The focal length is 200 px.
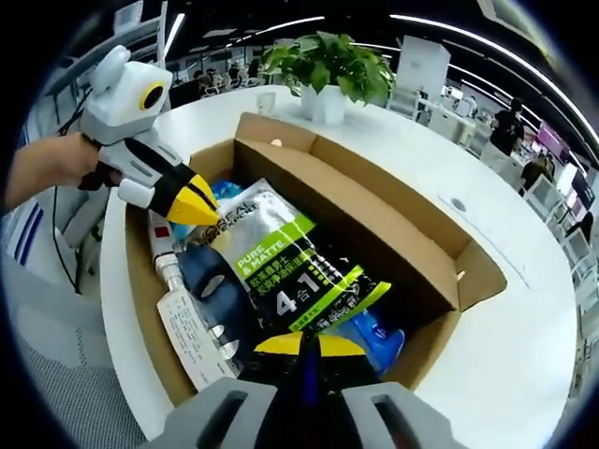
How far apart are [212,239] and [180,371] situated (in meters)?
0.114

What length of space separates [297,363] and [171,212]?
0.144 meters

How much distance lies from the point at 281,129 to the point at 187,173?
0.167 m

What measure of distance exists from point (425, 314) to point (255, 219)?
0.494 feet

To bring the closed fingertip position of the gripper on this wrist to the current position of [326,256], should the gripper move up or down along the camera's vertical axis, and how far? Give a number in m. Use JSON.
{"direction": "up", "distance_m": 0.044}

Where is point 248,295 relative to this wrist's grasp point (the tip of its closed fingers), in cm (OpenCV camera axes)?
(-5.4, -1.6, 0.6)

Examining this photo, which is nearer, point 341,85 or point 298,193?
point 298,193

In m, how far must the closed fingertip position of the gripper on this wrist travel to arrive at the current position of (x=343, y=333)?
0.019

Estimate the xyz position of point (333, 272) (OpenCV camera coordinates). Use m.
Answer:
(0.017, 0.021, 0.128)

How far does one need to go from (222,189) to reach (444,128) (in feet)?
10.024

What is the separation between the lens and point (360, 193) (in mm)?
240

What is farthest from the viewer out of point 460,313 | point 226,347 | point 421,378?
point 226,347

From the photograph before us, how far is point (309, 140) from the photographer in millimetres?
310

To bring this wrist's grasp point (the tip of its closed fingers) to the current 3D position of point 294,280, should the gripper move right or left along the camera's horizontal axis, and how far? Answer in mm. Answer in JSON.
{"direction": "left", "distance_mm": 20}

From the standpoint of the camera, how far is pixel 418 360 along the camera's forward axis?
0.081 m

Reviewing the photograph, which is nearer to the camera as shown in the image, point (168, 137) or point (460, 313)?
point (460, 313)

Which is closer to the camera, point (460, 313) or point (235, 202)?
point (460, 313)

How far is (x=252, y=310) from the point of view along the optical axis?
13.0 cm

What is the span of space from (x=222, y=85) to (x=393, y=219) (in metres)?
5.408

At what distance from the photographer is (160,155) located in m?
0.134

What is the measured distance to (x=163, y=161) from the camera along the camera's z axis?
0.136m

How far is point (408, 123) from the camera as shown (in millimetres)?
699

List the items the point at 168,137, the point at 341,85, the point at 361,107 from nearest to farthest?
the point at 341,85, the point at 168,137, the point at 361,107

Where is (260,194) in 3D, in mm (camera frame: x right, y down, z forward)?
(-44, -43, 178)

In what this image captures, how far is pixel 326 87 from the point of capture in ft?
1.368

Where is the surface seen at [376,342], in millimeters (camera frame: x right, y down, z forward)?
(49, 74, 123)

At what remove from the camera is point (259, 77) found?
371.2 centimetres
